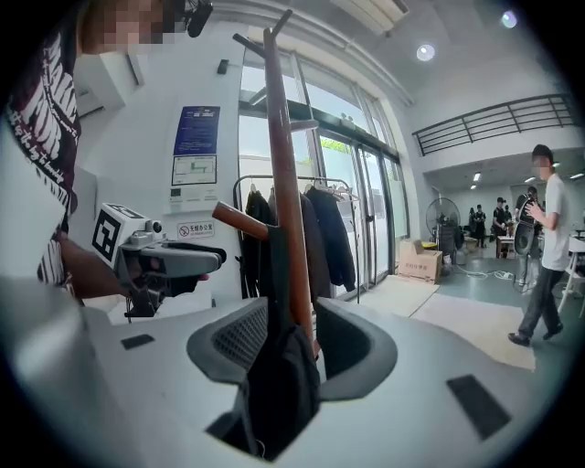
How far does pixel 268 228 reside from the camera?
0.154 m

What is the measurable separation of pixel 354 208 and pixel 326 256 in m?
0.673

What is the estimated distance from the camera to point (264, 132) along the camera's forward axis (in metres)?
1.315

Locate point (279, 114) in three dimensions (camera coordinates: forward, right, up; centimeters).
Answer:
(17.1, -2.0, 17.9)

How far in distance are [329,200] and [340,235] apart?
239mm

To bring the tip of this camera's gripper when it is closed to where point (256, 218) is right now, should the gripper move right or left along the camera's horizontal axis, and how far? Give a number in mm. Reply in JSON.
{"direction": "left", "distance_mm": 198}

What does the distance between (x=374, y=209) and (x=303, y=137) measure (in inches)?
58.59

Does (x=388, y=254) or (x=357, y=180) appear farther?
(x=388, y=254)

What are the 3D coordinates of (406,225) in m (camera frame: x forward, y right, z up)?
(2.658, 2.632, 0.172)

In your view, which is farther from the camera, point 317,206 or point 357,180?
point 357,180

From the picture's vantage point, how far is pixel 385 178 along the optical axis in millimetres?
2201

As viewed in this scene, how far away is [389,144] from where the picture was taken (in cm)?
261.8

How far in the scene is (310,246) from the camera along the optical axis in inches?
31.15

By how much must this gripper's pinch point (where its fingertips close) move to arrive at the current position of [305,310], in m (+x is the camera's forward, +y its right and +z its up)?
(0.059, 0.025, -0.048)

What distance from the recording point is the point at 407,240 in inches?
82.21

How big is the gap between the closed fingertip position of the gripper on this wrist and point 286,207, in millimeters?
107

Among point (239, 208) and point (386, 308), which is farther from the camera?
point (386, 308)

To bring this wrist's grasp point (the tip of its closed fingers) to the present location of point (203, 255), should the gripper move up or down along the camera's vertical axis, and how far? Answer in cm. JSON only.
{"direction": "up", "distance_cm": 2.4}

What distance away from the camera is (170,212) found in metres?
0.690

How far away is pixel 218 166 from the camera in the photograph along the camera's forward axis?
80.6cm

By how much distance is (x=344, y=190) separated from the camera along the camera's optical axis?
1077 mm

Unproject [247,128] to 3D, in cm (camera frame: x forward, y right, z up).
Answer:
(122.6, -47.9, 111.1)

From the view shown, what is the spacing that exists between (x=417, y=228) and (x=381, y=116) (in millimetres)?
2980

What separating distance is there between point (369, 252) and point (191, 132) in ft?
8.069

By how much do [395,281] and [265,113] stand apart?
10.292 ft

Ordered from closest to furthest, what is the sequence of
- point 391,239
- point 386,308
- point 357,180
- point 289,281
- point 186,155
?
1. point 289,281
2. point 186,155
3. point 386,308
4. point 357,180
5. point 391,239

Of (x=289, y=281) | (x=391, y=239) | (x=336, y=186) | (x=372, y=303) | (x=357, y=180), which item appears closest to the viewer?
(x=289, y=281)
